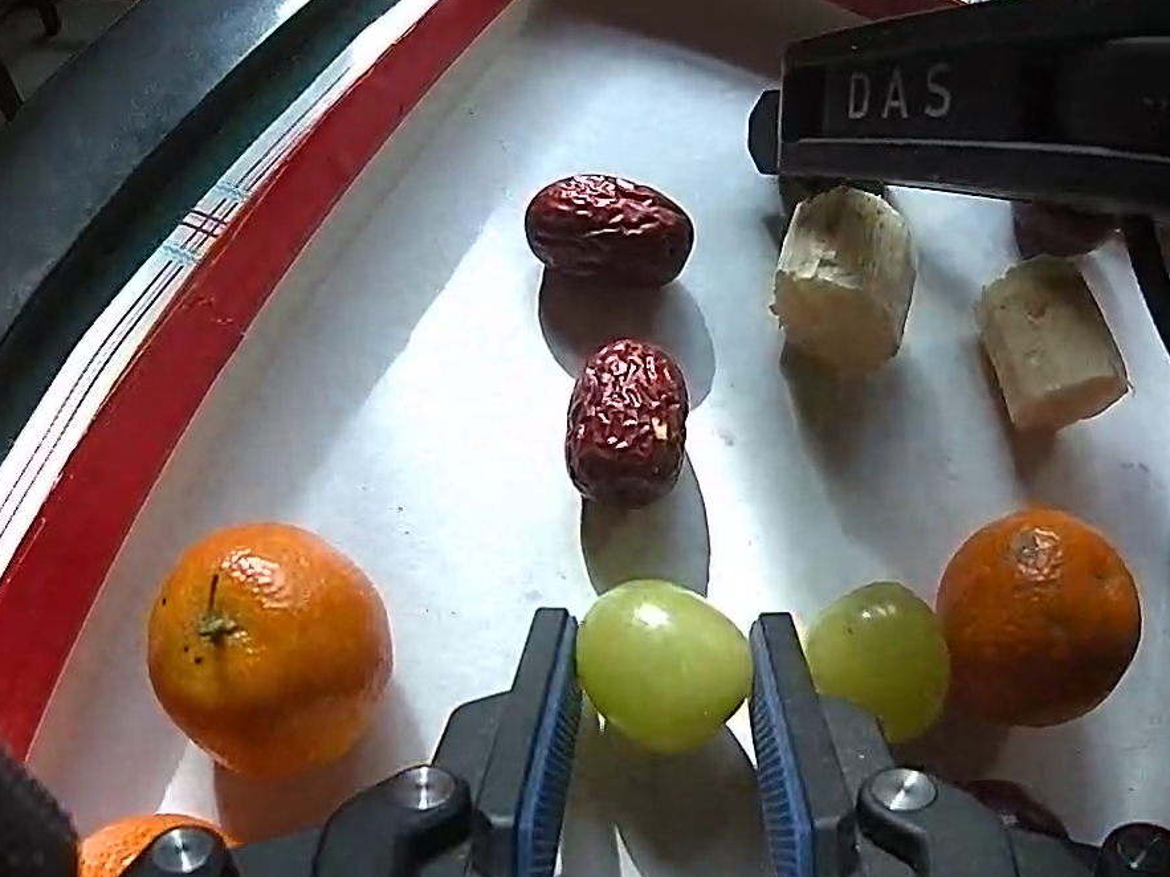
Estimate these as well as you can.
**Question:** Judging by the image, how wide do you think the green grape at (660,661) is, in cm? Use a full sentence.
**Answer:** To fit around the green grape at (660,661), the fingers should spread 2.6 cm.

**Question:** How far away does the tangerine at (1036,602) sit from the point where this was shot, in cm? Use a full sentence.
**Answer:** In this image, the depth of the tangerine at (1036,602) is roughly 11.4 cm.

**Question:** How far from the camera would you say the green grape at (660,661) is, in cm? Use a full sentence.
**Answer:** The range from the camera to the green grape at (660,661) is 11.0 cm.

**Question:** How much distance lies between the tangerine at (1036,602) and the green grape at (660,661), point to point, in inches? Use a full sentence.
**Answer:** The segment joining the tangerine at (1036,602) and the green grape at (660,661) has a length of 2.3 in.

